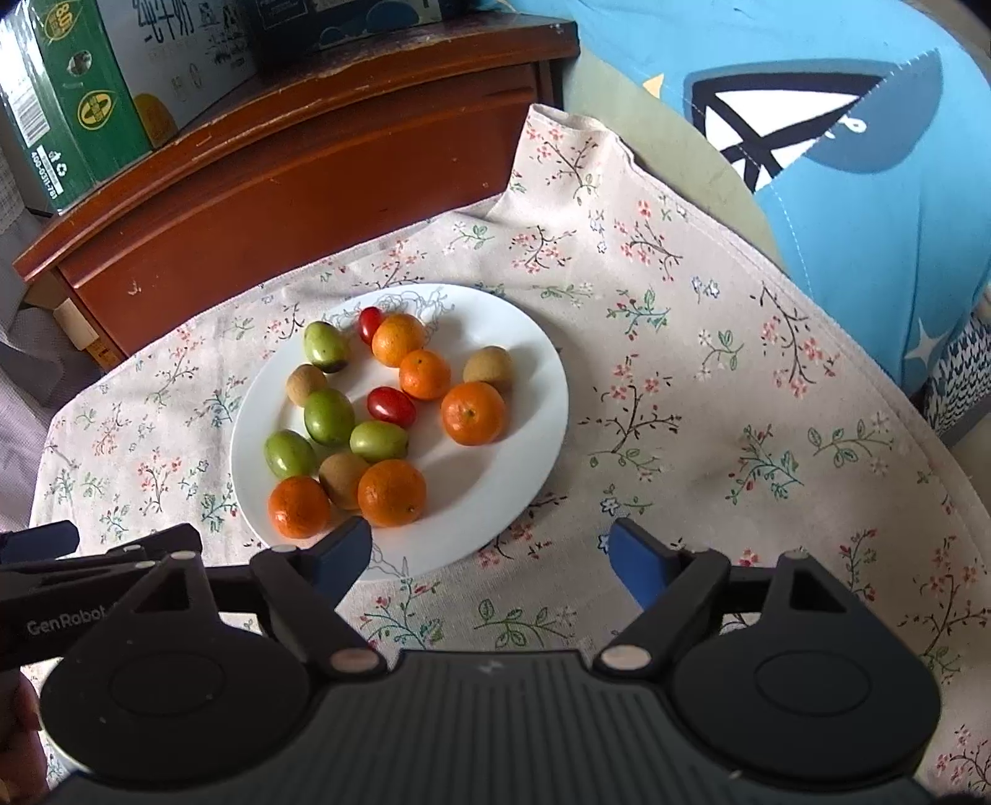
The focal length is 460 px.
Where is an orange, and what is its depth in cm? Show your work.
Pixel: (394, 487)
Edge pixels: (357, 492), (426, 492)
Size in pixels = 426 - 357 = 69 px
True size ≈ 3.2 cm
Depth = focal length × true size / size in pixels = 460 × 3.2 / 69 = 21.3 cm
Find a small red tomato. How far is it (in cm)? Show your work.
Pixel: (387, 404)
Edge pixels: (367, 397), (416, 413)
Size in pixels = √((416 - 367)² + (413 - 397)²) = 52 px
True size ≈ 2.9 cm
Depth = focal length × true size / size in pixels = 460 × 2.9 / 52 = 25.7 cm
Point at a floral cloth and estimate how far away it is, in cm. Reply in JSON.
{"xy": [731, 423], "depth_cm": 22.4}
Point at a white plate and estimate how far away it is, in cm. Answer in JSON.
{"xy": [480, 490], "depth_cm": 22.4}
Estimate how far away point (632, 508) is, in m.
0.208
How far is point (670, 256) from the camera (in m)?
0.242
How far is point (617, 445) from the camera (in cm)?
23.5
